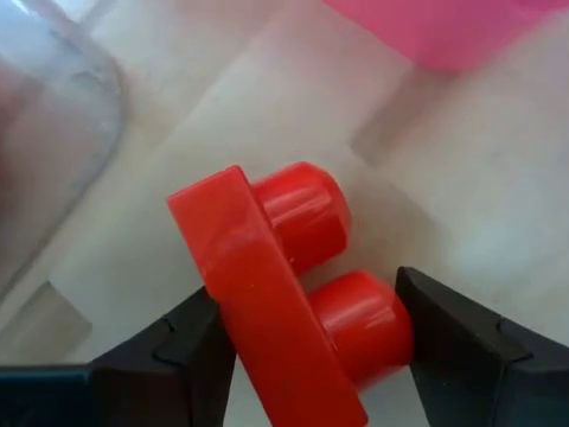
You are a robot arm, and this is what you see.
- Given the red two-stud brick near (276,285) and point (127,71), return the one farther from the camera. Reply in plain English.
- When the red two-stud brick near (276,285) and point (127,71) are compared by camera distance, the farther is point (127,71).
- I'd like the distance from the camera to point (288,59). Answer in centimeters. Reply in plain English.
- In camera coordinates, point (288,59) has a depth of 11.6 centimeters.
- What is the distance between point (456,144) and the red two-stud brick near (276,285), measured point to point (centimeters)? Reply in plain English.
- The 3D distance between point (456,144) and the red two-stud brick near (276,285) comes to 6.8 centimeters.
- need distance point (415,87) to point (446,185)
Answer in centimeters. Reply in plain English.
- Taking depth into account, point (415,87) and point (446,185) are 3.0 centimeters apart.
- how far away is point (140,304) from the camera in this shot
Answer in centimeters. Reply in plain English.
- The z-distance from the camera to point (140,304) is 11.8 centimeters.
